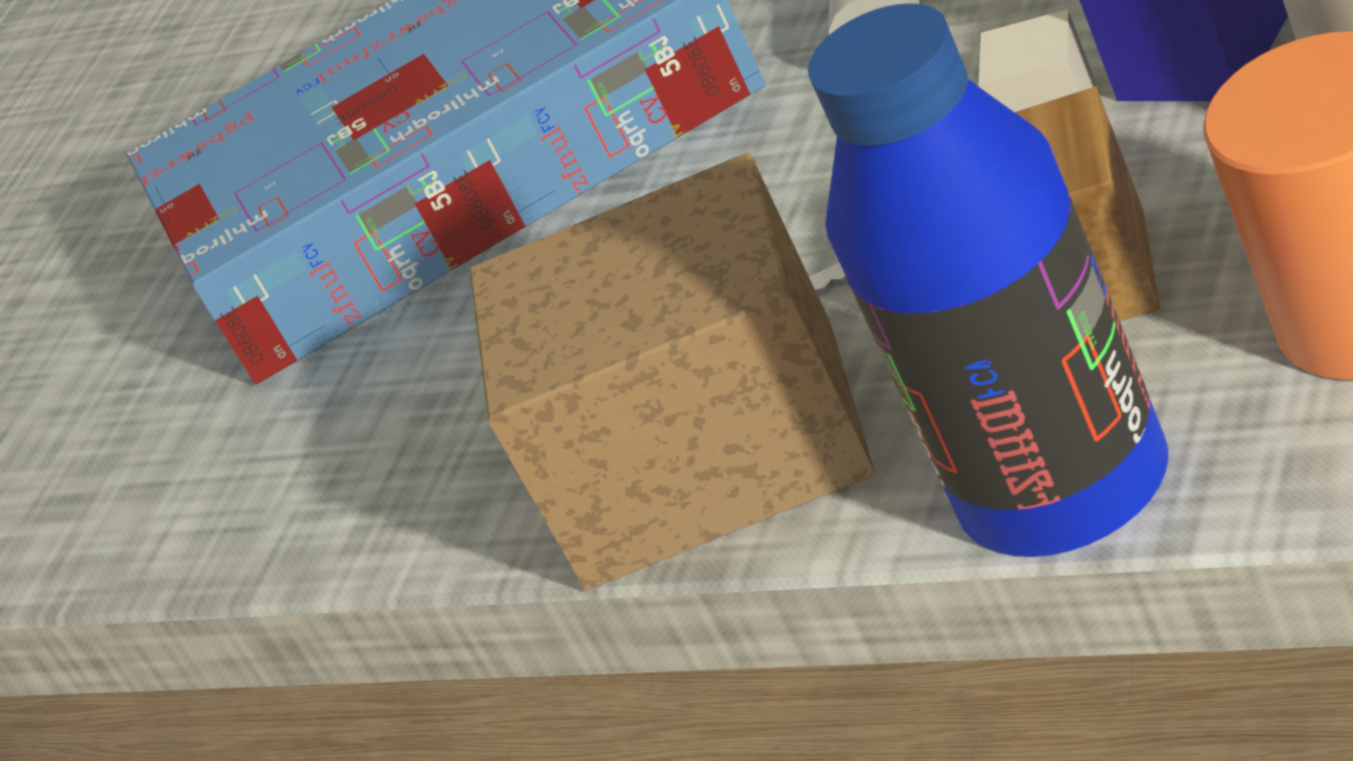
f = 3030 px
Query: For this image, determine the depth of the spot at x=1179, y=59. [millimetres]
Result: 764
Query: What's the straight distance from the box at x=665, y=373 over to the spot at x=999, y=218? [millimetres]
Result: 102
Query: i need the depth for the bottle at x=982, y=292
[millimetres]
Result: 621
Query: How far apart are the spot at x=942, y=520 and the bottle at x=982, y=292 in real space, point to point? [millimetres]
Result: 84
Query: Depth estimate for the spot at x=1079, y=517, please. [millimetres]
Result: 659
